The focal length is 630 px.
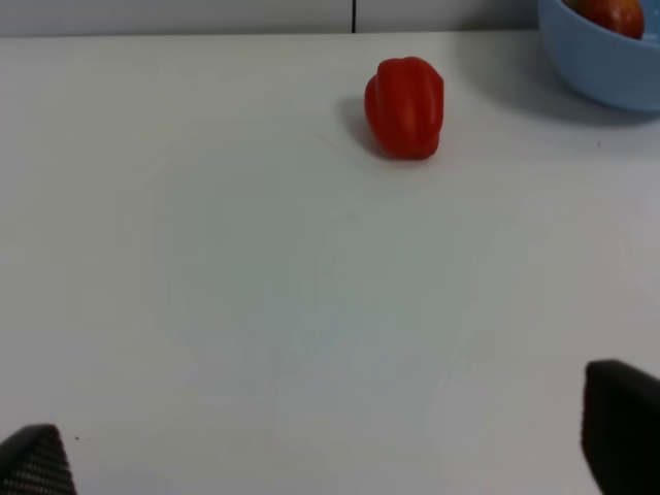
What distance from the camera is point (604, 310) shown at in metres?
0.447

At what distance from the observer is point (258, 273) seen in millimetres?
471

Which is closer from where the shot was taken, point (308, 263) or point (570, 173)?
point (308, 263)

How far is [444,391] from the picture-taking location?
0.407 metres

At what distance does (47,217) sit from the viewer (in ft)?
1.671

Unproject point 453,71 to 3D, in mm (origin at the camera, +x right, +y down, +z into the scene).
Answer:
(125, -173, 632)

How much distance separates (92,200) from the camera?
0.522 meters

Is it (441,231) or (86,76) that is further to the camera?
(86,76)

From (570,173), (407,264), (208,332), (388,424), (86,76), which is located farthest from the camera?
(86,76)

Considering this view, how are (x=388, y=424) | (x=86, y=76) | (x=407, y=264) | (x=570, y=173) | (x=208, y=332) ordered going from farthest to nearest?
(x=86, y=76) > (x=570, y=173) > (x=407, y=264) > (x=208, y=332) > (x=388, y=424)

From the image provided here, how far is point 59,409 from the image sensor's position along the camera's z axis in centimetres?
40.1

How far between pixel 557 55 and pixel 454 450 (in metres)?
0.361

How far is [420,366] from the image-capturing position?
1.374 feet

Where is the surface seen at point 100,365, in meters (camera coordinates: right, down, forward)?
(-0.152, 0.081, 0.421)

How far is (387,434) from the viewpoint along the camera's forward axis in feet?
1.274

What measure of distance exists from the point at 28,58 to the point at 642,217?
1.979 ft

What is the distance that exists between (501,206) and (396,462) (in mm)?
234

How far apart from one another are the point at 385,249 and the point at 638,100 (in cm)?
25.6

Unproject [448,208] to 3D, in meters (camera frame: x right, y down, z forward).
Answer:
(0.097, -0.029, 0.513)

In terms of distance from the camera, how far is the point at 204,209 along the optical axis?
0.514 meters

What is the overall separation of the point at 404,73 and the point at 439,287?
0.613 feet

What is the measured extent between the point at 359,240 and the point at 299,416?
15.2cm

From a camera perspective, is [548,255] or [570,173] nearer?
[548,255]
